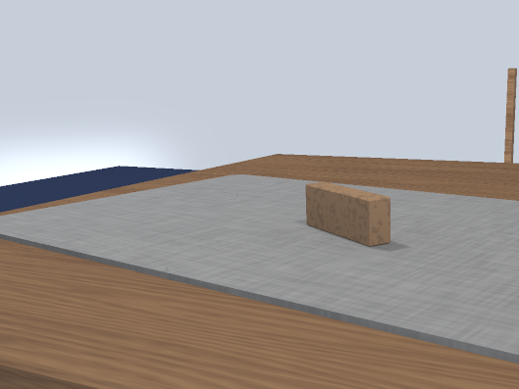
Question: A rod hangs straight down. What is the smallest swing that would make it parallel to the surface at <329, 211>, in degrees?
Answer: About 0°.

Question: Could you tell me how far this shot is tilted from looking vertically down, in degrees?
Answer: About 80°.

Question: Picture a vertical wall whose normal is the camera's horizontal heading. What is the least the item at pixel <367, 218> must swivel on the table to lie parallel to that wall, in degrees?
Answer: About 64°.

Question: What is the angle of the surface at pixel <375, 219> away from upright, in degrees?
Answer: About 0°.

